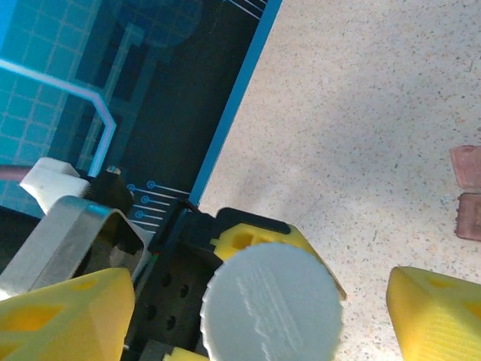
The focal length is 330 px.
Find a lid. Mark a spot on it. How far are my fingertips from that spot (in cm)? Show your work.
Where the fingertips would meet: at (259, 284), depth ≈ 9.3 cm
Lid: at (273, 308), depth ≈ 9.3 cm
Ahead = object depth - fingertip depth = 9.3 - 9.3 = 0.0 cm
Right of the fingertips ≈ 0.4 cm
Down from the fingertips ≈ 0.7 cm
Total distance = √(ahead² + right² + down²) = √(0.0² + 0.4² + 0.7²) = 0.8 cm
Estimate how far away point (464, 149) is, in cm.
25.9
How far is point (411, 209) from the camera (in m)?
0.330
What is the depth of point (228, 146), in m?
0.675
